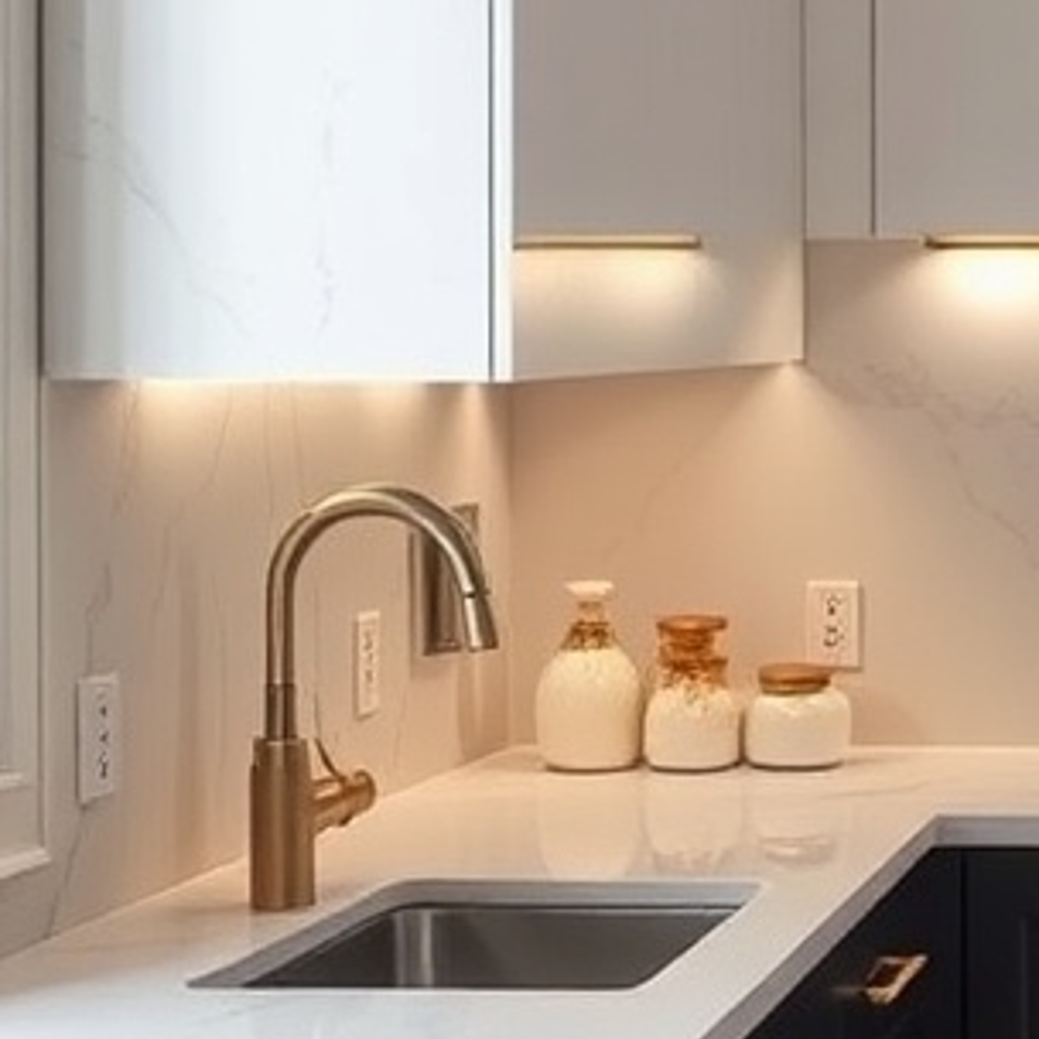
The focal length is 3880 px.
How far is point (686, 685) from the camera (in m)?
4.258
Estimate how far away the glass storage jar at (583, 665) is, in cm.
423.8
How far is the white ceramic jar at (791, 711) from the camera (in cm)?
423.0
